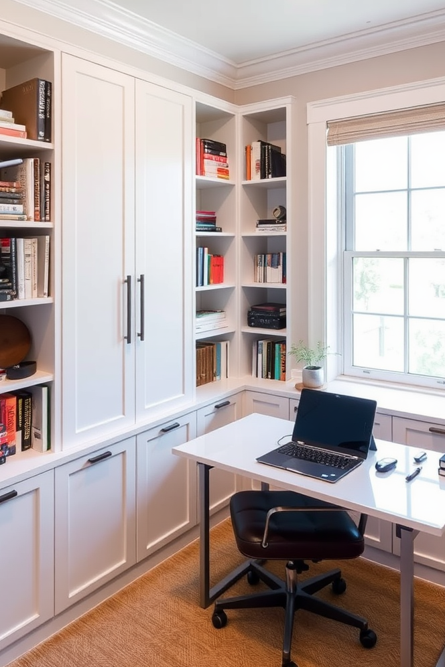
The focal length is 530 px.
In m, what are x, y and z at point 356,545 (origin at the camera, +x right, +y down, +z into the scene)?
(0.52, 0.81, 2.17)

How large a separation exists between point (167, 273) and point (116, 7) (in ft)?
4.36

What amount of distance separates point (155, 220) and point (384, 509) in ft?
5.65

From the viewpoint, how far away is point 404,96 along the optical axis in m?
2.79

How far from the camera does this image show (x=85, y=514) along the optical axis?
8.15 feet

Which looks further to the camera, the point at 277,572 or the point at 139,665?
the point at 277,572

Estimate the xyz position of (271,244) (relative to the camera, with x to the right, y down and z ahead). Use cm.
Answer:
(34, -61, 358)

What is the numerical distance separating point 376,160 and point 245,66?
102 cm

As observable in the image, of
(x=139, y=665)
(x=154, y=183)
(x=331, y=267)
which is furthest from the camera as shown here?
(x=331, y=267)

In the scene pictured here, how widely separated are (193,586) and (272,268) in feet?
6.04

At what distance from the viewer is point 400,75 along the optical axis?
2.80 metres

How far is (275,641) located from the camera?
235 centimetres

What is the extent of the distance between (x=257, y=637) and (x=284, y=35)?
116 inches

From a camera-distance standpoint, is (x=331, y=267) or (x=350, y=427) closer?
(x=350, y=427)

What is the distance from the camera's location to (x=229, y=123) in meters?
3.33

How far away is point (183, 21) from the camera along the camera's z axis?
102 inches

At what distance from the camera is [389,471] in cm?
212

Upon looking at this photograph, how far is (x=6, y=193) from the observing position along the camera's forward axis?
6.97 ft

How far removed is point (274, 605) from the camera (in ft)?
8.02

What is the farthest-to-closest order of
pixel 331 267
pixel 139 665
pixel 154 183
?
1. pixel 331 267
2. pixel 154 183
3. pixel 139 665

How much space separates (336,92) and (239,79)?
70cm

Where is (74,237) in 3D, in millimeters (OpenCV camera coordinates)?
(-657, -432, 2340)

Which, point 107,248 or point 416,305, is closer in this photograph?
point 107,248
